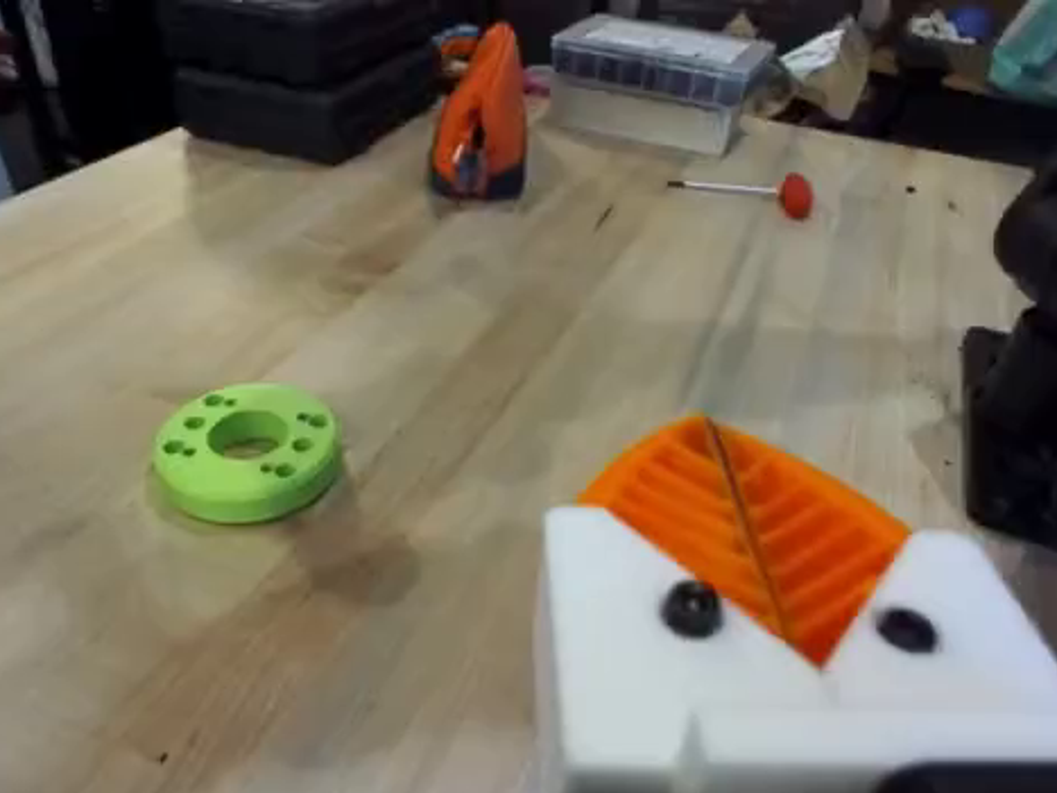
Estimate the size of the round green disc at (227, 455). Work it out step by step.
Actual span ≈ 8.4 cm
Opposite edges: (156, 465), (338, 442)
Apparent span = √((338 − 156)² + (465 − 442)²) = 183 px
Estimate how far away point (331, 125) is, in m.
0.705
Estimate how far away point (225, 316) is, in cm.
52.8
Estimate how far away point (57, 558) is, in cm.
36.2
